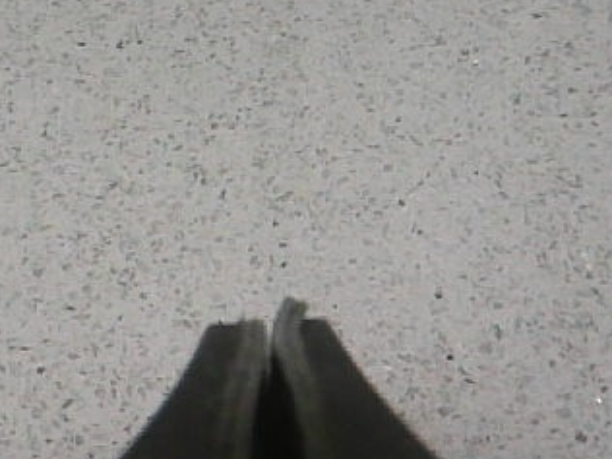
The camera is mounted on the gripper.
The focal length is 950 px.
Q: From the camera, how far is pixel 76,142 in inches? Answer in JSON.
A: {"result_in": 12.4}
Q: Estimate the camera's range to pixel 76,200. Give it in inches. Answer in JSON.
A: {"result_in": 12.0}
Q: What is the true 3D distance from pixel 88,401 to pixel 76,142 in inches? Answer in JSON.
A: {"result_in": 3.5}
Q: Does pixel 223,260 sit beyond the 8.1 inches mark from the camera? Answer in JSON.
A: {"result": true}
